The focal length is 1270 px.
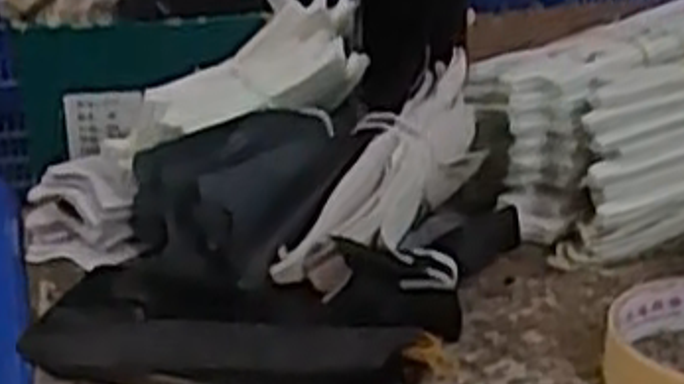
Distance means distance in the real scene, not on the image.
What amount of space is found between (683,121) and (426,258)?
0.496 ft

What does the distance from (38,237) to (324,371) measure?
0.640 ft

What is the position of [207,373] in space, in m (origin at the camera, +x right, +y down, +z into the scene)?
(-0.052, 0.071, 0.492)

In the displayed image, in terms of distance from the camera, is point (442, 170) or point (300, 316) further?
point (442, 170)

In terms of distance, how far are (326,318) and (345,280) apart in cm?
1.8

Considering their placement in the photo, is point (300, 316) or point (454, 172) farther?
point (454, 172)

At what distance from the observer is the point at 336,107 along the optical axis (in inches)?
26.19

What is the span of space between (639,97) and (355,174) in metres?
0.146

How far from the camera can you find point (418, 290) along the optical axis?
0.531 m

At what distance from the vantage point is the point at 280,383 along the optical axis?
48.1 cm

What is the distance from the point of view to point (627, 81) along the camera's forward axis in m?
0.632

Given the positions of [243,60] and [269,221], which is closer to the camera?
[269,221]

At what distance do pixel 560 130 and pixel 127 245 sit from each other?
8.59 inches

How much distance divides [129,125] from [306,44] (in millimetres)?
95

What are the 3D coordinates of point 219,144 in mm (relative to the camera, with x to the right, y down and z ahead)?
(-56, -22, 579)

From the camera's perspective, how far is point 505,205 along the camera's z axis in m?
0.642

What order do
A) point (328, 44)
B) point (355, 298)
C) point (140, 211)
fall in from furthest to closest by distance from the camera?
point (328, 44) → point (140, 211) → point (355, 298)

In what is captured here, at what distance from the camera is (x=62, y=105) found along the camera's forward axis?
630 mm

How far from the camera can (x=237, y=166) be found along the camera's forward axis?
56.9cm

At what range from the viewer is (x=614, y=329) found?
0.533m

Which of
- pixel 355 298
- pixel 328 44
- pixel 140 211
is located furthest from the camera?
pixel 328 44

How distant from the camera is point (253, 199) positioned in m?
0.568

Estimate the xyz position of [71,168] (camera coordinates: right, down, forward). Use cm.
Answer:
(-13.1, -1.2, 60.9)
